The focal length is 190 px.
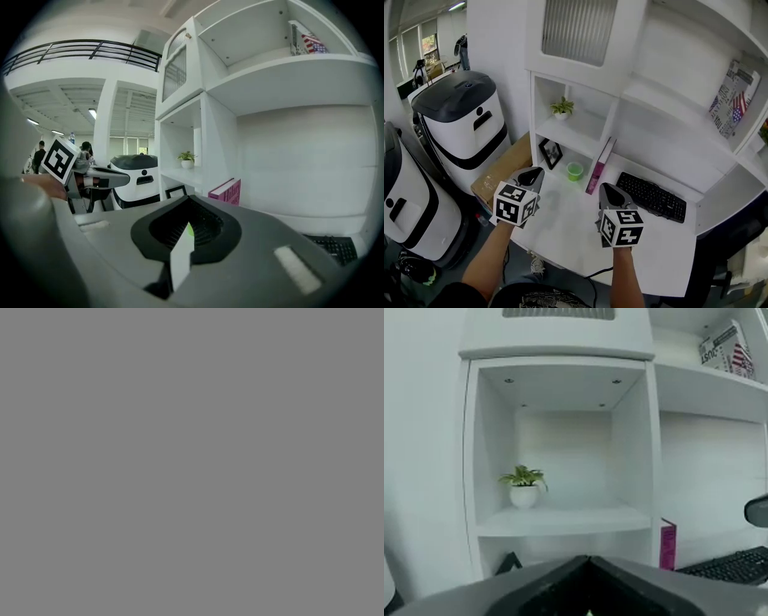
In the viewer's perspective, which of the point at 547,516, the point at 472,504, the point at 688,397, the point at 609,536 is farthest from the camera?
the point at 609,536

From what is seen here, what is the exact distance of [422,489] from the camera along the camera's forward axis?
534 millimetres

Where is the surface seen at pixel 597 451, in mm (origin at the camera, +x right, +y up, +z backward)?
(57, 26, -490)

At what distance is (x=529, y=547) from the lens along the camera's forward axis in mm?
494

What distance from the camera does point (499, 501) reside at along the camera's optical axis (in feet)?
1.07

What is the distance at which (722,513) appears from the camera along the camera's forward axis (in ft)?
1.77

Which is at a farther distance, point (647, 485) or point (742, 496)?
point (742, 496)

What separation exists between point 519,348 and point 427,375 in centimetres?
56.2

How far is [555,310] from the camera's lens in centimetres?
24.3

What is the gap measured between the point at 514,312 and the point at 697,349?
2.013 ft

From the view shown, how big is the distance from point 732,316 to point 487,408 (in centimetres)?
72.0

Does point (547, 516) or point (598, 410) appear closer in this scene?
point (547, 516)

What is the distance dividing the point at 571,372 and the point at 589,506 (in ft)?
0.80

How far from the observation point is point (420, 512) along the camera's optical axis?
0.53 meters

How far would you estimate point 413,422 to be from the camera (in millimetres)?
537

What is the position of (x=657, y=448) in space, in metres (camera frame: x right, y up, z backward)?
(0.118, 0.020, -0.256)

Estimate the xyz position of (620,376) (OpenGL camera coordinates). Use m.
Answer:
(0.072, 0.140, -0.288)

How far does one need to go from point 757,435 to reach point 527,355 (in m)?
0.83

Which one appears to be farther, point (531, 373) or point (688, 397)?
point (688, 397)

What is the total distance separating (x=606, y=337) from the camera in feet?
0.80

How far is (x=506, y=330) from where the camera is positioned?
0.23m

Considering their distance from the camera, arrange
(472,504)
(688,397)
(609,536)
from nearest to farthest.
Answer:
(472,504) → (688,397) → (609,536)

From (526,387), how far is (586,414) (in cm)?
20.3
